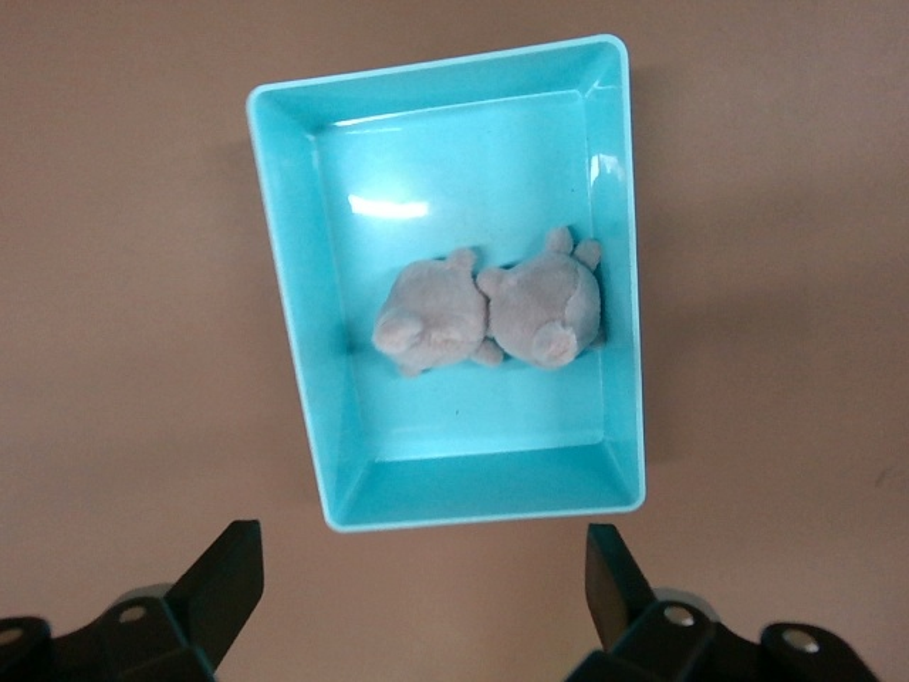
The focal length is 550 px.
> Width of the blue container please. Answer in centimetres.
Approx. 24.4 cm.
> What's the spatial distance between the plush toy at (496, 311) and the blue container at (330, 426) in centimetres?
Approx. 16.0 cm.
